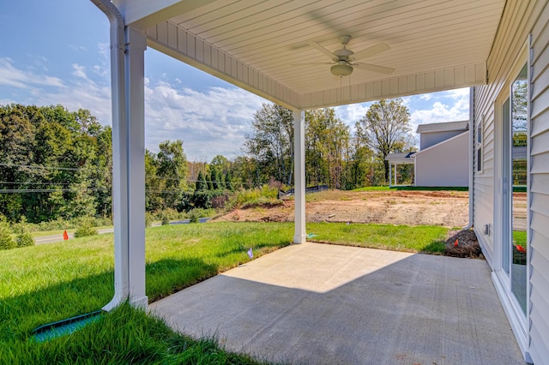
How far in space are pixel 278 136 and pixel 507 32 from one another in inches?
411

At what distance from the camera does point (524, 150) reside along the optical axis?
2037 mm

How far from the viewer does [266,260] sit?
167 inches

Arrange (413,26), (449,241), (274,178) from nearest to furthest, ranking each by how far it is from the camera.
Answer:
(413,26) < (449,241) < (274,178)

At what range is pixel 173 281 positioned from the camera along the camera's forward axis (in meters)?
3.19

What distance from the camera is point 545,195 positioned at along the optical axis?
147 cm

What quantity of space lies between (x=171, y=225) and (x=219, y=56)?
242 inches

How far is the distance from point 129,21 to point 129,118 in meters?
0.78

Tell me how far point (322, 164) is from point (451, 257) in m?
9.78

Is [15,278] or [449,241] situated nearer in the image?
[15,278]

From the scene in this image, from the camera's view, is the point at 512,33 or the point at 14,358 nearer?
the point at 14,358

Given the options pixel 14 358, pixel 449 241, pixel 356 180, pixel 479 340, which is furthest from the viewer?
pixel 356 180

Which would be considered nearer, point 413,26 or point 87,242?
point 413,26

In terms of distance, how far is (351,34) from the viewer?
3.00 meters

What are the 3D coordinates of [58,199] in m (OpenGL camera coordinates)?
(-5.03, -0.39, -6.64)

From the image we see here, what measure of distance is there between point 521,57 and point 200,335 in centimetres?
311

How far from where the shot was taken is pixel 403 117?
1758 cm

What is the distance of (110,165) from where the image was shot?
7539 millimetres

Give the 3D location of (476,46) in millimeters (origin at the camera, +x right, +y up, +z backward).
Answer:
(2332, 1569, -3283)

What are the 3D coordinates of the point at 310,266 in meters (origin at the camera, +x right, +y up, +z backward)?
(0.51, -1.16, -3.94)

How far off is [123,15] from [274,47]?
1.59 m

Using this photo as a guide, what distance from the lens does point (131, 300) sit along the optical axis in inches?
93.6

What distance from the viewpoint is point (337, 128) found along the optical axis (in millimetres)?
14656
